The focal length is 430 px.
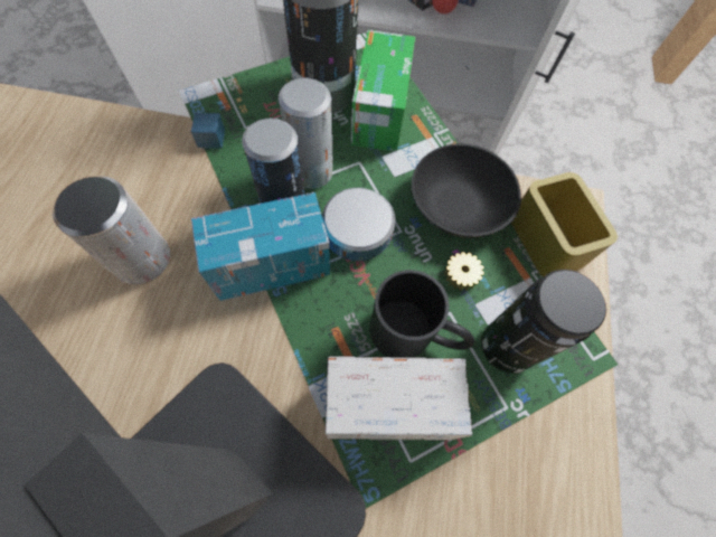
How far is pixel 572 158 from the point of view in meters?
1.49

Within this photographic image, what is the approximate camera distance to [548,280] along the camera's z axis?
35.2 cm

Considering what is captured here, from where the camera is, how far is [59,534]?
0.16 metres

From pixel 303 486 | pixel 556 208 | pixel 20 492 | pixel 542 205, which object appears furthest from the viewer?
pixel 556 208

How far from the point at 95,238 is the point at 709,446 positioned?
56.73 inches

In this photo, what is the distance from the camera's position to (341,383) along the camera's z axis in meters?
0.38

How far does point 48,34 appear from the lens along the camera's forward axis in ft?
5.36

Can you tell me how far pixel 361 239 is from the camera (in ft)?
1.61

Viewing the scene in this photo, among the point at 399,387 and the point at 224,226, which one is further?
the point at 224,226

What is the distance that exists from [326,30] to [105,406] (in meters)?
0.47

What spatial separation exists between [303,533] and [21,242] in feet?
1.50

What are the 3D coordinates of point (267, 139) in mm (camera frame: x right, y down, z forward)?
(-87, -125, 419)

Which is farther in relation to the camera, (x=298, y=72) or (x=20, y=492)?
(x=298, y=72)

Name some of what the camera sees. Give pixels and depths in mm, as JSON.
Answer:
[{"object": "bowl", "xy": [465, 190], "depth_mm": 560}, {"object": "can", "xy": [310, 128], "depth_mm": 452}]

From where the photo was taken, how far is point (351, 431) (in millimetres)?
368

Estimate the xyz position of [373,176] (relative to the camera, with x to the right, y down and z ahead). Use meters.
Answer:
(0.020, -0.121, 0.569)

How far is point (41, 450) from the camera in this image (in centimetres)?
19.8

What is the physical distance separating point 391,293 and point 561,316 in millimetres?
176
